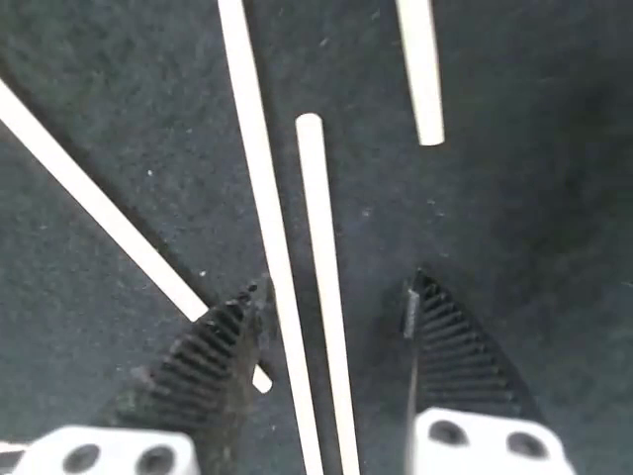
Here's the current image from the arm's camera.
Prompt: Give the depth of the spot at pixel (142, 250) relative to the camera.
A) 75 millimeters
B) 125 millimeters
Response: B) 125 millimeters

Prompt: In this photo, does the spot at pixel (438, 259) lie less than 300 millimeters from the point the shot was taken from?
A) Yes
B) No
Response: A) Yes

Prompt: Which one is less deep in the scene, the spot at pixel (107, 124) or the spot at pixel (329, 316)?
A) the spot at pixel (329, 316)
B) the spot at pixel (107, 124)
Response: B) the spot at pixel (107, 124)

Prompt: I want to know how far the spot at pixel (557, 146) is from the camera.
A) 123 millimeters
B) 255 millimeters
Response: A) 123 millimeters

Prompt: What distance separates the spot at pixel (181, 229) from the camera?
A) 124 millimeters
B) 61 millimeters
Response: A) 124 millimeters

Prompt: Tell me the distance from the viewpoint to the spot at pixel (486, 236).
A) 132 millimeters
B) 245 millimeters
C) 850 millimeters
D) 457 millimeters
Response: A) 132 millimeters

